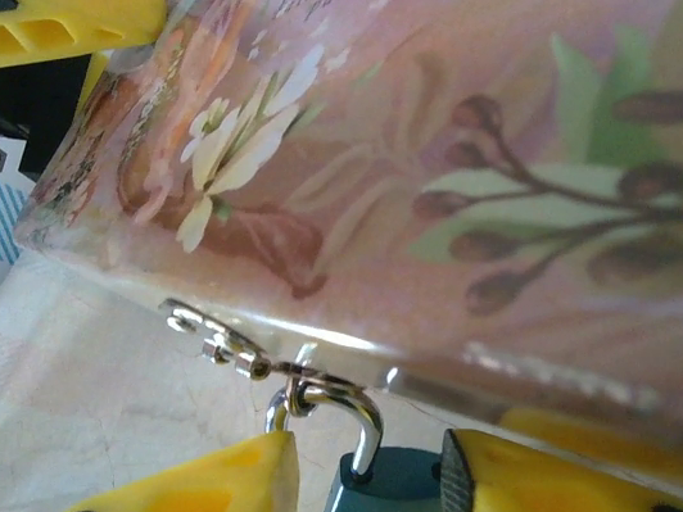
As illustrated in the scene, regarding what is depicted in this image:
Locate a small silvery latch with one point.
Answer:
(221, 338)

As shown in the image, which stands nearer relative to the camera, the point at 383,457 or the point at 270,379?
the point at 383,457

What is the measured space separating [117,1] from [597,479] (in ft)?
0.505

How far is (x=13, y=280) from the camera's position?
0.543m

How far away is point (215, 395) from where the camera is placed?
0.657 feet

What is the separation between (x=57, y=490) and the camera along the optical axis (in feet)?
0.847

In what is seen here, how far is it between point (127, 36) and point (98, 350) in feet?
0.711

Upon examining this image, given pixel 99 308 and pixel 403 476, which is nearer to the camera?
pixel 403 476

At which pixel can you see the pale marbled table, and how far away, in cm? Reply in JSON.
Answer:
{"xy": [86, 406], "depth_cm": 27.8}

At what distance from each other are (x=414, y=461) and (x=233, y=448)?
0.041 metres

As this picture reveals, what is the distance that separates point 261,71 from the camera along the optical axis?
0.083 metres

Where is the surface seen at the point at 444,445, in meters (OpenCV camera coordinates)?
(0.018, 0.033, 0.087)

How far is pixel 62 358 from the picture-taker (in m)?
0.336

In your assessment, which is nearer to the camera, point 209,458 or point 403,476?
point 209,458

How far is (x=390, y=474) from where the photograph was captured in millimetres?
99

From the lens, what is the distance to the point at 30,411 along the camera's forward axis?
1.100 feet

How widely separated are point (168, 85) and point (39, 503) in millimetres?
256

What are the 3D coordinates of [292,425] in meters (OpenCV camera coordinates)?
(-0.016, 0.055, 0.163)

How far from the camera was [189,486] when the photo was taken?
0.235 ft

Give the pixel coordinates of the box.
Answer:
(471, 149)
